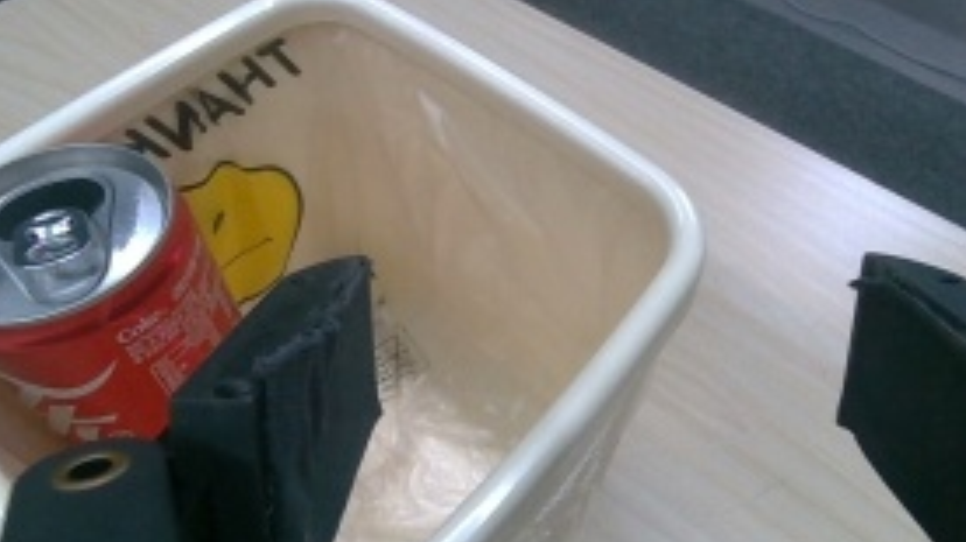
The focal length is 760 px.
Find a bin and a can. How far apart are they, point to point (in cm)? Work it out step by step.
Bin: pixel (344, 138), depth: about 27.4 cm
Can: pixel (71, 284), depth: about 16.3 cm
Offset across the image: about 5.7 cm
Depth offset = 27.4 - 16.3 = 11.1 cm
Straight-line distance = sqrt(offset across the image^2 + depth offset^2) = sqrt(5.7^2 + 11.1^2) = 12.5 cm
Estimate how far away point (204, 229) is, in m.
0.252
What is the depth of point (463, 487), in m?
0.289
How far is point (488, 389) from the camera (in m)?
0.311
